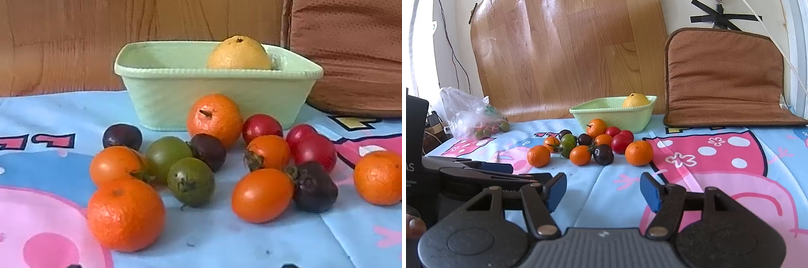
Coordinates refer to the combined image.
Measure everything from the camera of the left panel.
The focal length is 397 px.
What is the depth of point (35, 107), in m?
0.365
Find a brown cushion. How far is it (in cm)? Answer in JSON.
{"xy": [389, 28], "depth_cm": 46.0}
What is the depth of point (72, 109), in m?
0.361
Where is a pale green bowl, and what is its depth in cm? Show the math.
Pixel: (161, 92)
Edge pixels: (125, 86), (312, 86)
Size in pixels = 312 - 125 = 187 px
Real size ≈ 14.8 cm
Distance = focal length · real size / size in pixels = 397 · 14.8 / 187 = 31.4 cm
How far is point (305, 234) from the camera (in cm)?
20.5
